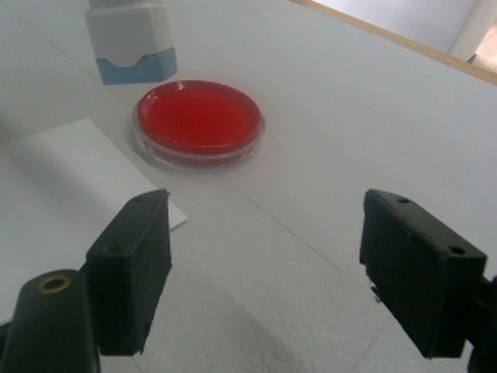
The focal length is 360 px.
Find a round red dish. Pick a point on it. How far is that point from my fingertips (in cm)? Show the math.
Where the fingertips would meet: pixel (262, 216), depth ≈ 11.2 cm
Round red dish: pixel (200, 121), depth ≈ 21.2 cm
Ahead = object depth - fingertip depth = 21.2 - 11.2 = 10.0 cm
Right of the fingertips ≈ -2.9 cm
Down from the fingertips ≈ -5.1 cm
Straight-line distance = √(ahead² + right² + down²) = √(10.0² + (-2.9)² + (-5.1)²) = 11.6 cm
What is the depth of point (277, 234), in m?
0.17
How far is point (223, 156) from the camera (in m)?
0.19
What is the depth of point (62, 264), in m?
0.15
